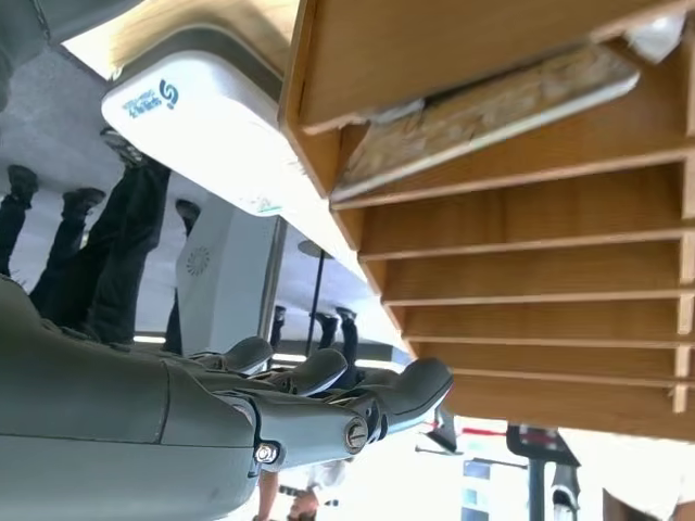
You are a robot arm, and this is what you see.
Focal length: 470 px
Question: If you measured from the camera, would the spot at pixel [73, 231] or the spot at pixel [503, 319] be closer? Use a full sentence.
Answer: Out of the spot at pixel [73, 231] and the spot at pixel [503, 319], closest to the camera is the spot at pixel [503, 319].

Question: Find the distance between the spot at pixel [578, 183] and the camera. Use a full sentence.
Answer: Seen from the camera, the spot at pixel [578, 183] lies at a depth of 14.4 centimeters.

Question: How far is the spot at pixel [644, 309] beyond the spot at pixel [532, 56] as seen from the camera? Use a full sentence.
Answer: From the viewpoint, the spot at pixel [644, 309] is farther than the spot at pixel [532, 56] by approximately 5.9 centimeters.

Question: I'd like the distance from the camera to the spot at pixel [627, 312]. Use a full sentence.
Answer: In this image, the depth of the spot at pixel [627, 312] is roughly 16.6 centimeters.

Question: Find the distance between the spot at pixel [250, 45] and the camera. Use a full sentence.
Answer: The spot at pixel [250, 45] is at a depth of 19.4 centimeters.

